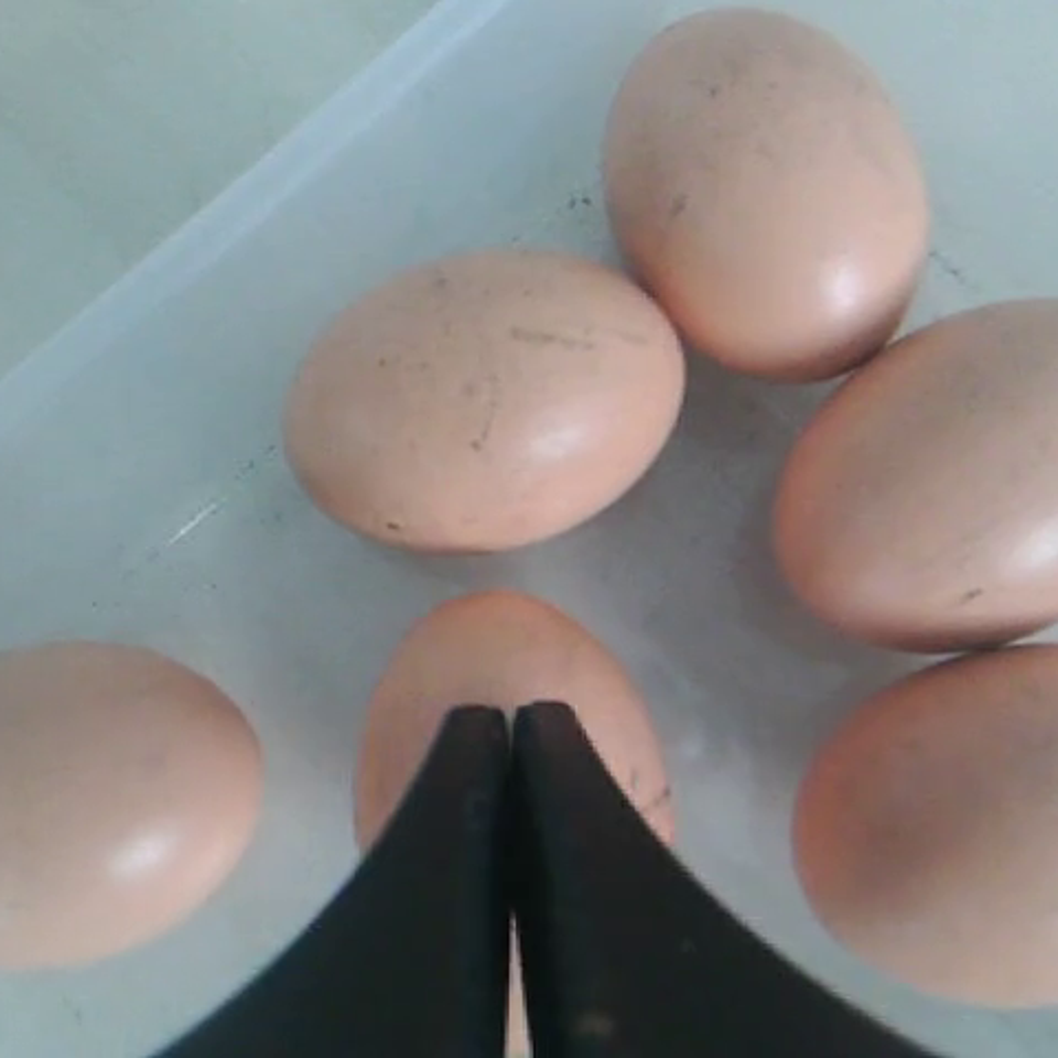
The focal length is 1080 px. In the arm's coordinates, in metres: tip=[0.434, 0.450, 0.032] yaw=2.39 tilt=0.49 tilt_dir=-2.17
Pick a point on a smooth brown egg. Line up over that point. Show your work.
Smooth brown egg: at (999, 827)
Where the gripper would land: (523, 743)
Error right in the picture ≈ 0.054 m
Error up in the picture ≈ -0.003 m
Picture right, in the arm's axes = (cos(yaw), sin(yaw)) = (cos(2.39), sin(2.39)) = (-0.731, 0.683)
Picture up, in the arm's axes = (-sin(yaw), cos(yaw)) = (-0.683, -0.731)
Move = error right * picture right + error up * picture up = 0.054 * (-0.731, 0.683) + (-0.003) * (-0.683, -0.731) = (-0.037, 0.039) m
New position = tip + move = (0.434, 0.450) + (-0.037, 0.039) = (0.397, 0.489) m
Length of the move = sqrt((-0.037)^2 + 0.039^2) = 0.054 m
Lined up before the move (within 0.02 m)? 0.054 >= 0.02, so no
